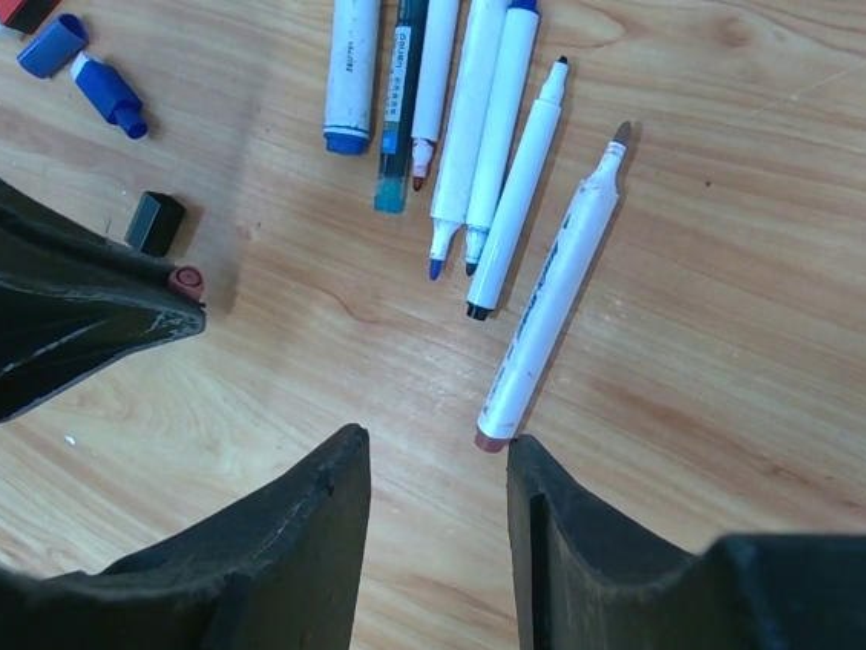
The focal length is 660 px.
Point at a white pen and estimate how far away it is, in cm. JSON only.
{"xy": [543, 118], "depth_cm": 20.1}
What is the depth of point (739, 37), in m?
0.186
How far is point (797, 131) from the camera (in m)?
0.184
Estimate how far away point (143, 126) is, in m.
0.260
